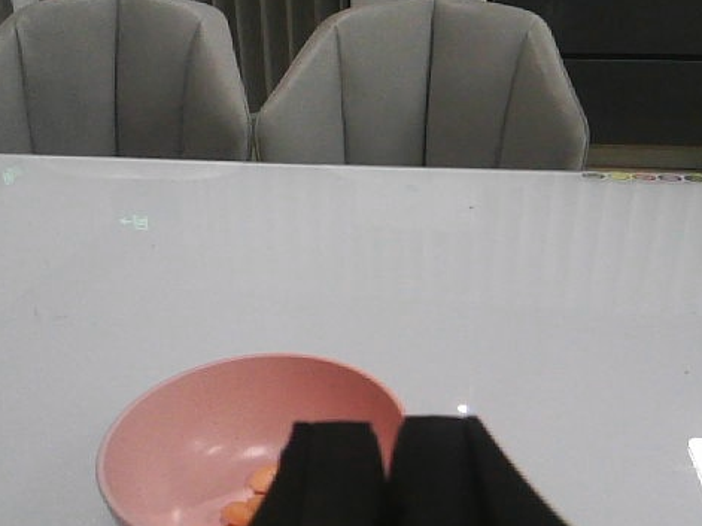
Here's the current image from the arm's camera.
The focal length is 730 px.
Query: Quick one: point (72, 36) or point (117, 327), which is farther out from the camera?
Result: point (72, 36)
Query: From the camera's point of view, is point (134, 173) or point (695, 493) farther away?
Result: point (134, 173)
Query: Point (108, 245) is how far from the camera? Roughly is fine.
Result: approx. 680 mm
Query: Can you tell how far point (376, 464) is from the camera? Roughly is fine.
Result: approx. 97 mm
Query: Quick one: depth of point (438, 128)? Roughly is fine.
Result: approx. 1147 mm
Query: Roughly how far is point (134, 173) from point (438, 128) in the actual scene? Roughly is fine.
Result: approx. 489 mm
